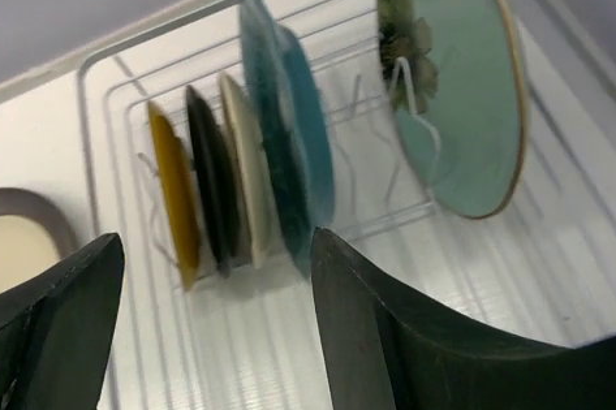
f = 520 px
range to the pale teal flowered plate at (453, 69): 13 in
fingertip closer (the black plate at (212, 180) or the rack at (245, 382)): the black plate
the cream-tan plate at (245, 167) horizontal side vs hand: right
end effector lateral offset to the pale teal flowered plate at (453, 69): right by 6 in
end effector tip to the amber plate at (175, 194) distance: 8 in
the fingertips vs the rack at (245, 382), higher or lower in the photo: higher
